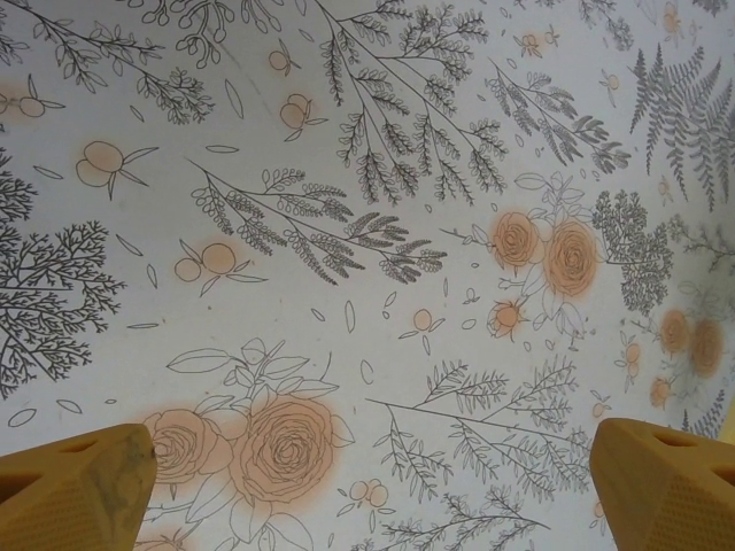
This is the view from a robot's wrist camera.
Camera-to-point at column 410, row 311 range? Roughly is fine.
Answer:
Approximately 196 millimeters
If you stretched a string from the point at column 542, row 455 straight to the point at column 318, row 99, how long would it be? Roughly is fine.
Answer:
Approximately 206 millimeters
Need to know if the point at column 439, row 311 is further from the camera than the point at column 47, row 114. Answer yes or no.
Answer:
Yes
So how far is the point at column 507, row 467 from the point at column 47, row 114? Roughly is fine.
Answer:
Approximately 239 millimeters
